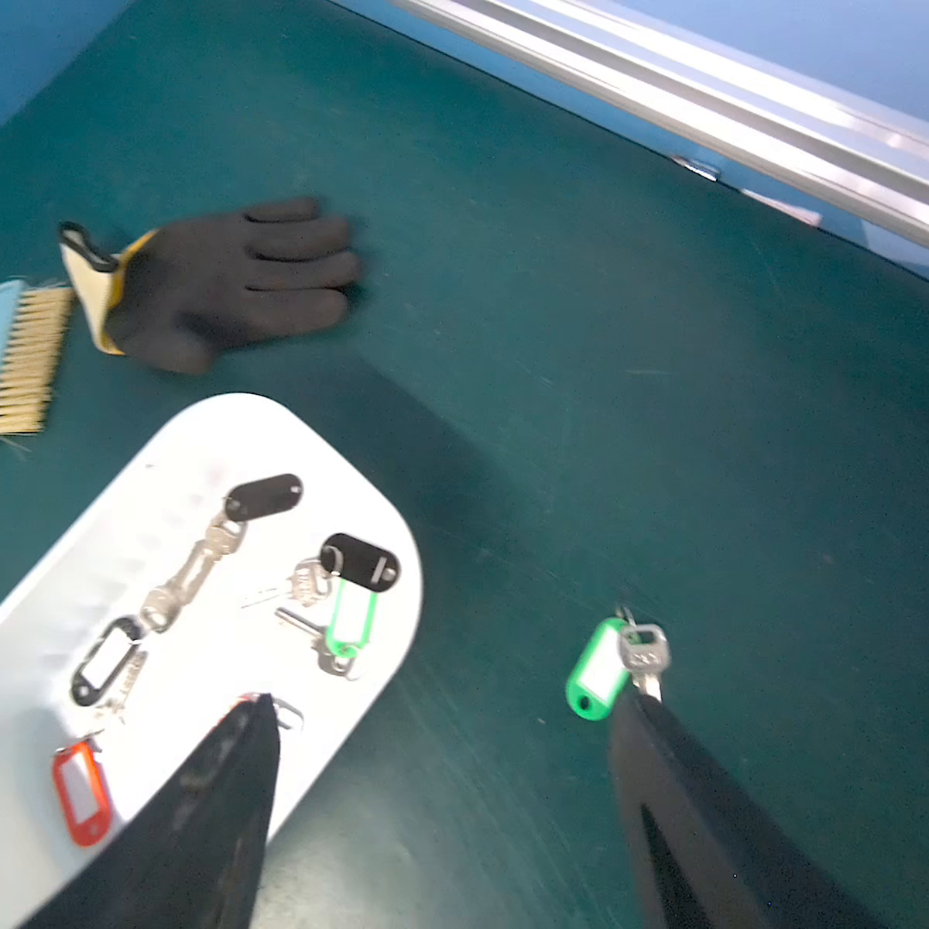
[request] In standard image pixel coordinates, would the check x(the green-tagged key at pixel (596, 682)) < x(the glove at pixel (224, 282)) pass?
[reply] No.
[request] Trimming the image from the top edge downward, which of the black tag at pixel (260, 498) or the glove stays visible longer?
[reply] The black tag.
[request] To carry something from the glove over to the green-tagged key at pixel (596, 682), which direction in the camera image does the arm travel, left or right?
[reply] Right.
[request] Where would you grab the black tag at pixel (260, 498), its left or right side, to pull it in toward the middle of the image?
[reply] Right.
